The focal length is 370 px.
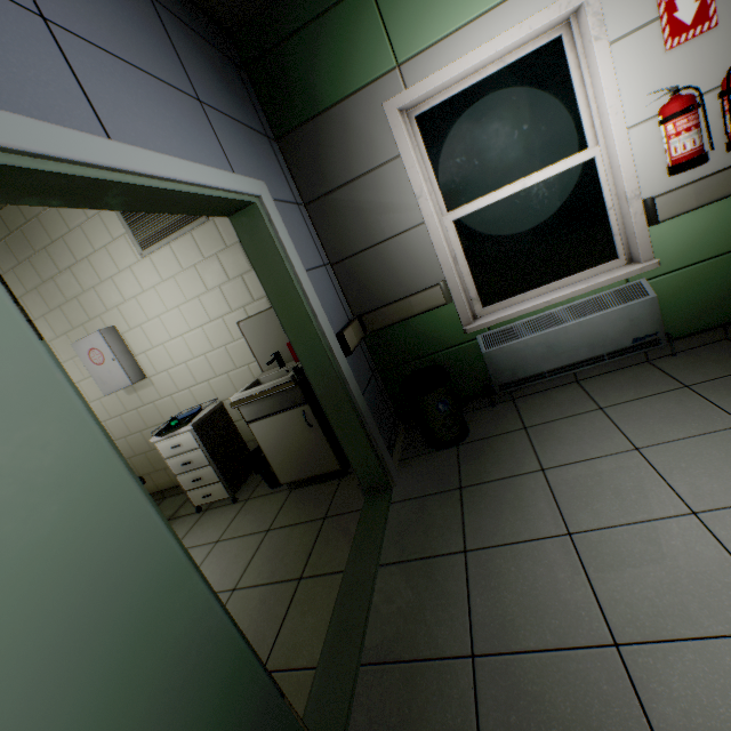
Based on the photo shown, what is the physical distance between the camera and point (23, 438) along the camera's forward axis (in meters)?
0.65

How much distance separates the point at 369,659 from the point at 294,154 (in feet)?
10.4

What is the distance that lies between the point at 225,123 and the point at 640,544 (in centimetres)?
295

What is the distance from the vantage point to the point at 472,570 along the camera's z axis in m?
1.75

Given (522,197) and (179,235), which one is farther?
(179,235)

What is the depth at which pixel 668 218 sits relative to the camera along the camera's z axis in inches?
95.3

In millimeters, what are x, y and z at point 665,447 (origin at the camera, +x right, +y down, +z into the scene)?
(1607, 438, 1959)

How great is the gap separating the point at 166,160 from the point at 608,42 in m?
2.64

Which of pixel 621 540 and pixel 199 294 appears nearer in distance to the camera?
pixel 621 540

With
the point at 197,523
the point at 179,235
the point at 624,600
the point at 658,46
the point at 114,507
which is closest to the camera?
the point at 114,507

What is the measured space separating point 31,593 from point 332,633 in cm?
149

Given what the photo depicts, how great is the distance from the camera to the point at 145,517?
0.82 m

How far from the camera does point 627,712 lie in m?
1.10

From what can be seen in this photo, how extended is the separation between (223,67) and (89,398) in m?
3.53

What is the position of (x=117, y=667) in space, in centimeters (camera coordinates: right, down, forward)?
(-45, 55, 66)

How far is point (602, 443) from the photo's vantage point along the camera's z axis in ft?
7.14

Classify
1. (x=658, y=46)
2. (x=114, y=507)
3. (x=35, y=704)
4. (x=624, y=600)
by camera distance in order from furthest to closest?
(x=658, y=46) > (x=624, y=600) > (x=114, y=507) > (x=35, y=704)

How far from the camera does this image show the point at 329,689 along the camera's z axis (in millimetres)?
1490

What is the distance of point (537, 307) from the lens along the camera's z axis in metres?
2.72

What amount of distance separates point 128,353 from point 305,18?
126 inches

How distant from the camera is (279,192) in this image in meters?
2.51

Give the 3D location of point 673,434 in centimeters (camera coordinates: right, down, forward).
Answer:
(170, 38, 202)

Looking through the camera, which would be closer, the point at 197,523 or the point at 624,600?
the point at 624,600
